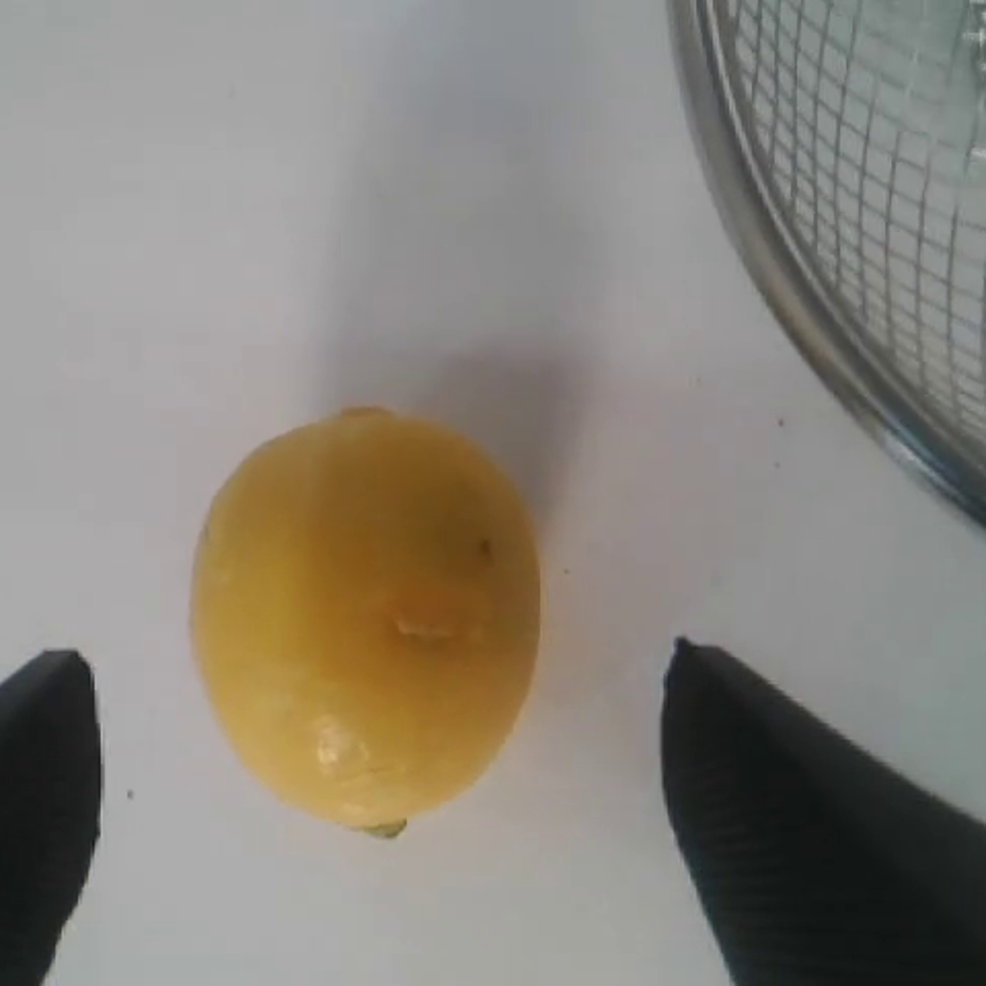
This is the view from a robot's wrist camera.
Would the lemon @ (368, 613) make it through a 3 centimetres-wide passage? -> no
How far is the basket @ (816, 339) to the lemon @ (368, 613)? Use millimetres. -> ~71 millimetres
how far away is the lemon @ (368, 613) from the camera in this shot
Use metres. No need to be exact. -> ~0.15 metres
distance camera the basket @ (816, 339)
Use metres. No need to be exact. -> ~0.12 metres
